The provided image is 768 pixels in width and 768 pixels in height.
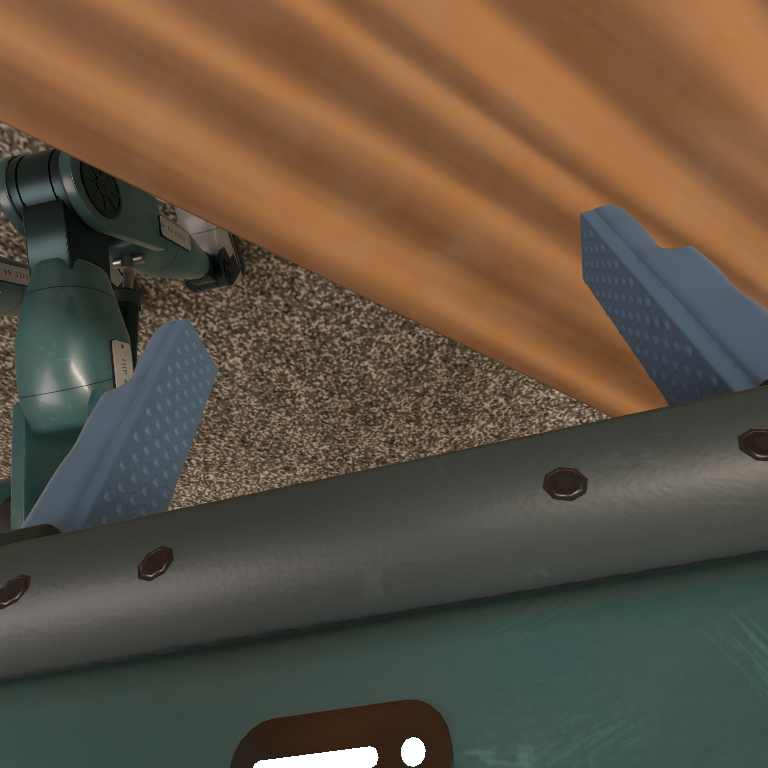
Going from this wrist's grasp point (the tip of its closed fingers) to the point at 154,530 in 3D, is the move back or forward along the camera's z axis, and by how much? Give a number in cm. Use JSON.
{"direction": "back", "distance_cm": 8.0}

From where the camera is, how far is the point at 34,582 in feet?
0.23

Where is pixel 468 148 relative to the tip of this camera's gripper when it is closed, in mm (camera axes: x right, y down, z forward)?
(42, -91, 109)

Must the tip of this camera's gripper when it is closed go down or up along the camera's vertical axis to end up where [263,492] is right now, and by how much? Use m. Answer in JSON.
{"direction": "down", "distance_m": 0.039}

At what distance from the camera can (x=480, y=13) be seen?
0.742ft

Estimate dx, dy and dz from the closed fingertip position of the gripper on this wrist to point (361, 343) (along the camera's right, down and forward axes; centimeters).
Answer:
(-5.3, -7.2, 111.8)

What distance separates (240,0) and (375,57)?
0.06 metres

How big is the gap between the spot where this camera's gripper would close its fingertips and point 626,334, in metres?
0.07

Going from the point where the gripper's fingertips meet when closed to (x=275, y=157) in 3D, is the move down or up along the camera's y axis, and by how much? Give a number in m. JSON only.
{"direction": "up", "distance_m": 0.087}

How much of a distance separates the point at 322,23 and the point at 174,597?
0.799ft

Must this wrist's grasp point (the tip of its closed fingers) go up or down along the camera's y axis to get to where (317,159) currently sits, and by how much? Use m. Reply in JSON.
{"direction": "up", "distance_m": 0.086}

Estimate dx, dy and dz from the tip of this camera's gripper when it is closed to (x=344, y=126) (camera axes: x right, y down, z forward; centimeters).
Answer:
(-1.8, -9.8, 10.2)

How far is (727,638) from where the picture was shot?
0.04m

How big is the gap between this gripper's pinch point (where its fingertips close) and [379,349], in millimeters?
1131

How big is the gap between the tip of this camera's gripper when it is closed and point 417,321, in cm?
17.2

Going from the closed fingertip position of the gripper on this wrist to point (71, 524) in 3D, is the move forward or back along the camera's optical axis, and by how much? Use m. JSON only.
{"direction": "back", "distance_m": 0.054}

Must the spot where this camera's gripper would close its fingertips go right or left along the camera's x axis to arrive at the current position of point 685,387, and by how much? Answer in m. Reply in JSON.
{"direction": "right", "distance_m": 0.055}

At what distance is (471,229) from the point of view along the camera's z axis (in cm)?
28.6

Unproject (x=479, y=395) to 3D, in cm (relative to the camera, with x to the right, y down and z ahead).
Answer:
(24.8, 3.0, 137.8)

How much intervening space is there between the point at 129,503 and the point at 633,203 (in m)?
0.28
